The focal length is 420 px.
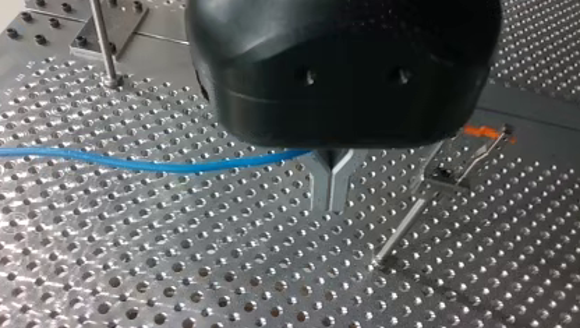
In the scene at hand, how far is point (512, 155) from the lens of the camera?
0.456 meters

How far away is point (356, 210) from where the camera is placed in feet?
1.254

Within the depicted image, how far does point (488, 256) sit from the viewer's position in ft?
1.225

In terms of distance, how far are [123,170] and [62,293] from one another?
4.40 inches

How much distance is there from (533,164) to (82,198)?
1.452 feet

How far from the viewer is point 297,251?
34.9 centimetres

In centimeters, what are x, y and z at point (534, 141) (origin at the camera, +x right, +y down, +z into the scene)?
(27.5, -2.5, 47.5)

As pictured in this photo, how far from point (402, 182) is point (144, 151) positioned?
244 millimetres

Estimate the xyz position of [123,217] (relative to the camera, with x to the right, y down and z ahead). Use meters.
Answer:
(-0.134, 0.043, 0.344)

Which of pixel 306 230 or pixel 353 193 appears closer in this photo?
pixel 306 230

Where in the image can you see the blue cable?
(135, 164)

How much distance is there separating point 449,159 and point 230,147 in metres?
0.224

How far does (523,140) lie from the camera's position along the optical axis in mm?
473

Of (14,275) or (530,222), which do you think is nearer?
(14,275)

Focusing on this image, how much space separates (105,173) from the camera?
0.367 meters

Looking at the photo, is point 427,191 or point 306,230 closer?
point 427,191

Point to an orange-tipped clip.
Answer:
[480, 130]

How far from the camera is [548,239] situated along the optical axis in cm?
39.4

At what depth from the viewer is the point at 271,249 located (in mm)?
348
